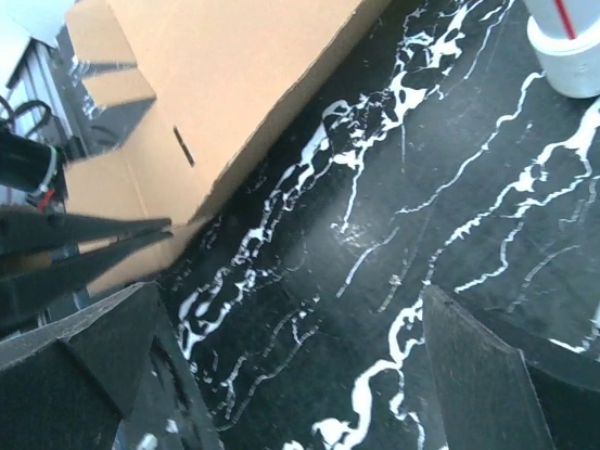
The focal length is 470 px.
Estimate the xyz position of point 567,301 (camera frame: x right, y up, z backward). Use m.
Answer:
(0.117, -0.034, -0.200)

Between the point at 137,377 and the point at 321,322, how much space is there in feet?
0.53

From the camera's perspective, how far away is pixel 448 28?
274mm

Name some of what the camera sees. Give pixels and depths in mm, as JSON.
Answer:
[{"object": "box", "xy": [252, 71], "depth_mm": 373}]

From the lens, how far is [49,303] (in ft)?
0.77

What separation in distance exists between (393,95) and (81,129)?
0.44 meters

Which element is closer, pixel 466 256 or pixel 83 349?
pixel 83 349

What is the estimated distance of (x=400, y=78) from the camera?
28.7 cm

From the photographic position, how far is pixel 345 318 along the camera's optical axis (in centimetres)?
27.0

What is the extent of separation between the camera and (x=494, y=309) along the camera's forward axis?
21.9 centimetres

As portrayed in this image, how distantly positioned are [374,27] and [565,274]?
0.20 meters

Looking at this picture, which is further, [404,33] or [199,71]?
[199,71]

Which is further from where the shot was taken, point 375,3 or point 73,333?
point 375,3

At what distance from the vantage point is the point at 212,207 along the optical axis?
0.34 m

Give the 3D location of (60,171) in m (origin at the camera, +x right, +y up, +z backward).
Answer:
(-0.285, 0.063, -0.566)

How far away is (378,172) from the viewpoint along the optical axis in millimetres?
281

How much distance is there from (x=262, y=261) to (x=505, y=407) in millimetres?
247

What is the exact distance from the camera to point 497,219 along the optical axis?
22.8 centimetres
